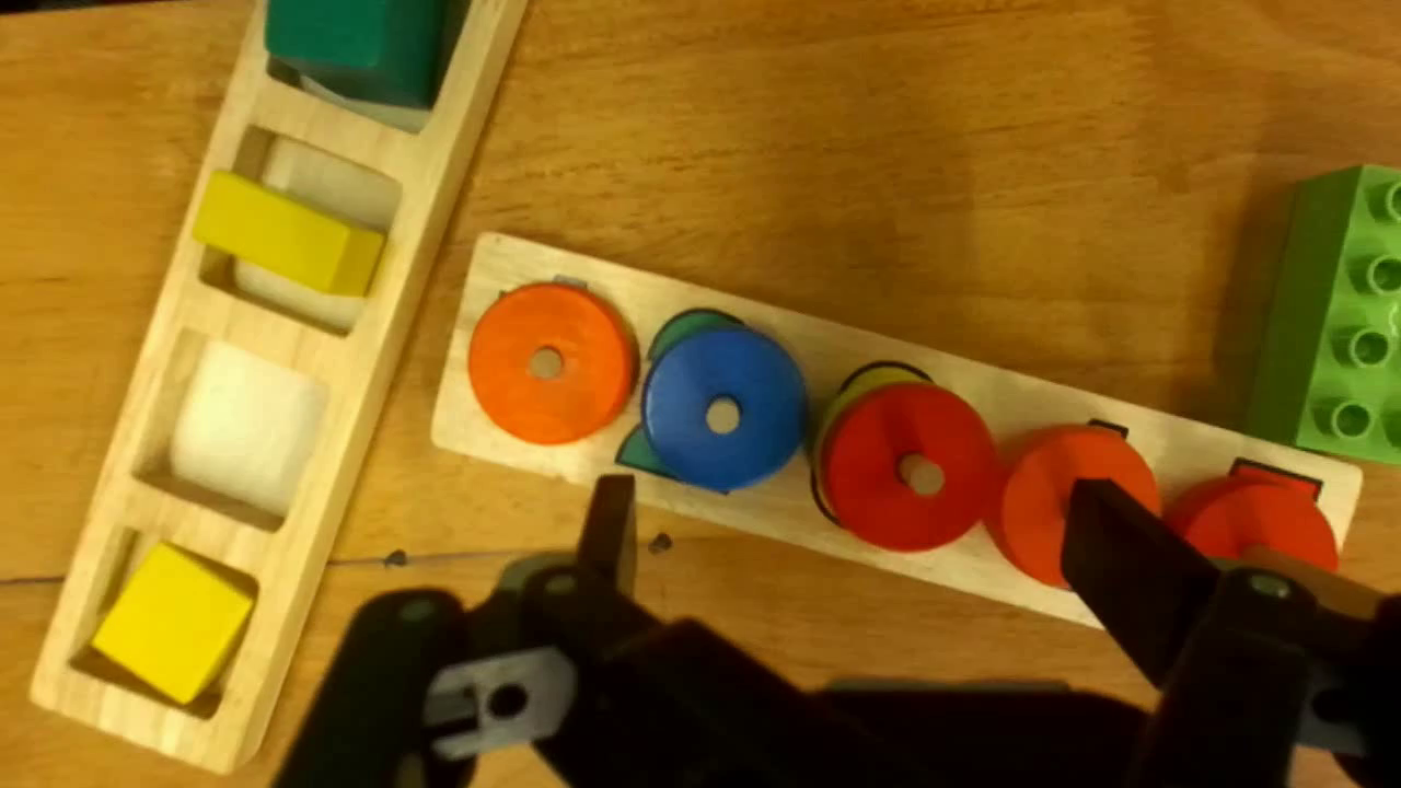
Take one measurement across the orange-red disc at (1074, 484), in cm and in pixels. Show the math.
Physical span ~ 3.6 cm
Edges: (998, 548), (1127, 442)
Apparent span = sqrt((1127 - 998)**2 + (548 - 442)**2) = 167 px
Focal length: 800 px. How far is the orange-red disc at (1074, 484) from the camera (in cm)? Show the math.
Depth = focal length * physical span / apparent span = 800 * 3.6 / 167 = 17.2 cm
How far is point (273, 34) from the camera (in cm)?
16.4
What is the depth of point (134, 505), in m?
0.198
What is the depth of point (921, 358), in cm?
19.4
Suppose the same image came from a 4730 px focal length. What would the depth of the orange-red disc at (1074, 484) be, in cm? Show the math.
Depth = focal length * physical span / apparent span = 4730 * 3.6 / 167 = 102.0 cm
